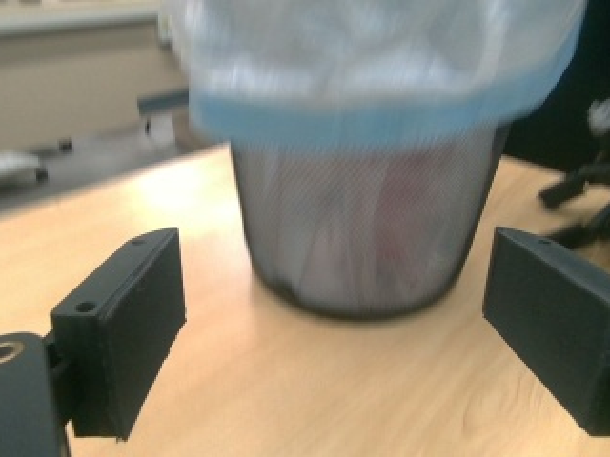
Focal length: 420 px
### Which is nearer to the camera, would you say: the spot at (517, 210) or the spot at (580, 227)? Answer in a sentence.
It looks like the spot at (580, 227) is nearer.

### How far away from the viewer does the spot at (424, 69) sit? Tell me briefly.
About 186 mm.

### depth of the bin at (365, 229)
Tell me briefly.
261 mm, roughly.

